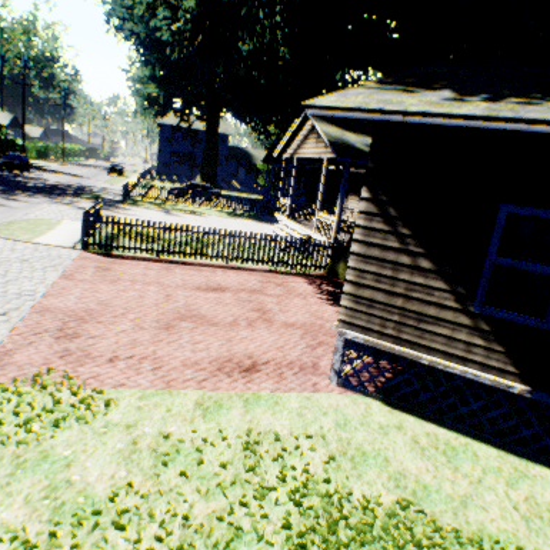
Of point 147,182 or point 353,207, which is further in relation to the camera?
point 147,182

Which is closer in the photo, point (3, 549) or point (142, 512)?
point (3, 549)

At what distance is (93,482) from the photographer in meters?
4.88

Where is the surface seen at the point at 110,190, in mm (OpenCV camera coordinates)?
(-13925, -7050, 39268)

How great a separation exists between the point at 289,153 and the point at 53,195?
16.0 meters

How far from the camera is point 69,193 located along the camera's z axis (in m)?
33.0

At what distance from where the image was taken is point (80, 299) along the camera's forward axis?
1078 centimetres

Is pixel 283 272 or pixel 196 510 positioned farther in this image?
pixel 283 272

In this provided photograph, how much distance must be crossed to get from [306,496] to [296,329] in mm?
5881

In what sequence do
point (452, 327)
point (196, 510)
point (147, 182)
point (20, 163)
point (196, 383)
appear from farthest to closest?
point (147, 182) > point (20, 163) > point (196, 383) > point (452, 327) > point (196, 510)

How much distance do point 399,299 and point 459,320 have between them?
3.16 ft

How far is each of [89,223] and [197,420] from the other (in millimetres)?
11306

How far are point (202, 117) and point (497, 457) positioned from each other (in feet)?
193

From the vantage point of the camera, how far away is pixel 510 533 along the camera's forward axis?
5.02 metres

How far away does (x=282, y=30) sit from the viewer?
16776mm

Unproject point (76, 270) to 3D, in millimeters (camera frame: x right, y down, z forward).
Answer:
(-5697, -90, 13182)

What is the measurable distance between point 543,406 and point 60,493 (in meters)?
6.40

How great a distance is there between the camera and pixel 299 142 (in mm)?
24922

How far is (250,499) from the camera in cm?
498

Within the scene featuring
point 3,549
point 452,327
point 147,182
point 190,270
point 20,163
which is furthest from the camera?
point 147,182

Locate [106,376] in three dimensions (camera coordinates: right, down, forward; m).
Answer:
(-2.69, 1.64, 7.26)

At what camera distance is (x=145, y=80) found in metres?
52.9

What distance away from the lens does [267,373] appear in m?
8.23
